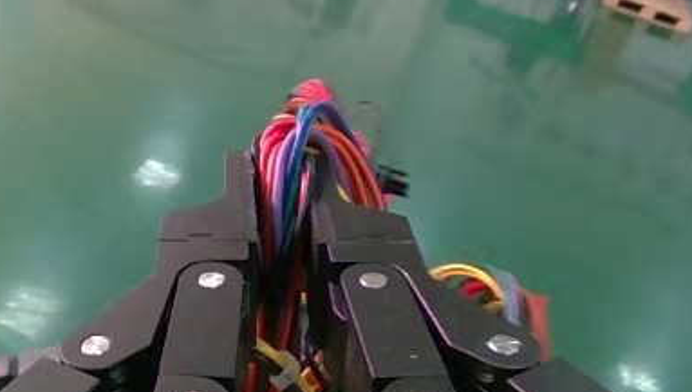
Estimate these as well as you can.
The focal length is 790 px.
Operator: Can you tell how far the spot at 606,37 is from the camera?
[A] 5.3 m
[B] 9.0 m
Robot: [A]
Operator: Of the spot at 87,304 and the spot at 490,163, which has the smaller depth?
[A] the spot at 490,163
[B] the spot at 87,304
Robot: [B]
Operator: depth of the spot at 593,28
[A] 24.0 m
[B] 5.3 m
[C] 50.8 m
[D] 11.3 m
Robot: [B]
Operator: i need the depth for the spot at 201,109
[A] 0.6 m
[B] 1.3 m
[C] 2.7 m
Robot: [C]
